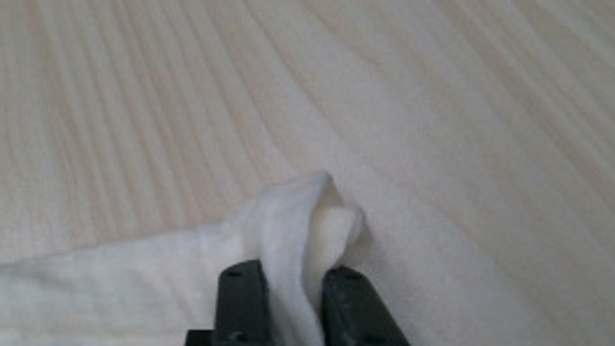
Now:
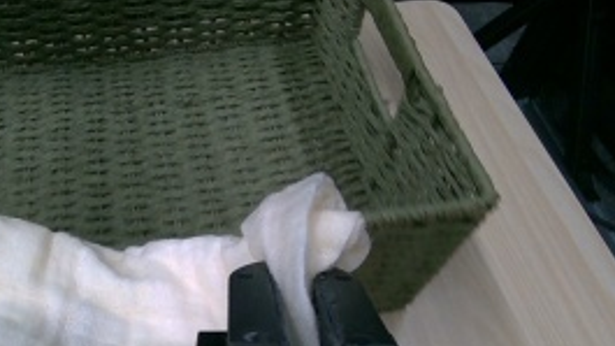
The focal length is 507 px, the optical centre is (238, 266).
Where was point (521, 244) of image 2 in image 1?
out of view
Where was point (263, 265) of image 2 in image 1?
on the gripper
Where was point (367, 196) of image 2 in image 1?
out of view
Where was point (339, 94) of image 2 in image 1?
out of view
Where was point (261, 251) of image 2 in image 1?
moved
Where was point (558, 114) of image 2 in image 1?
out of view
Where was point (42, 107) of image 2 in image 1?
out of view
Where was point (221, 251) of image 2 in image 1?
moved
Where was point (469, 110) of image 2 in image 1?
out of view
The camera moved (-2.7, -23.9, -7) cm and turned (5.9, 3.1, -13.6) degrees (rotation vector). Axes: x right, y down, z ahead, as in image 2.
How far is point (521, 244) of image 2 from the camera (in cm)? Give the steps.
Match in image 1: out of view, so can't triangulate
Estimated depth ~ 34.7 cm
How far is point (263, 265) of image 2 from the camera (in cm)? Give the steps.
Match in image 1: it moves with the camera, so can't triangulate
Estimated depth ~ 9.5 cm
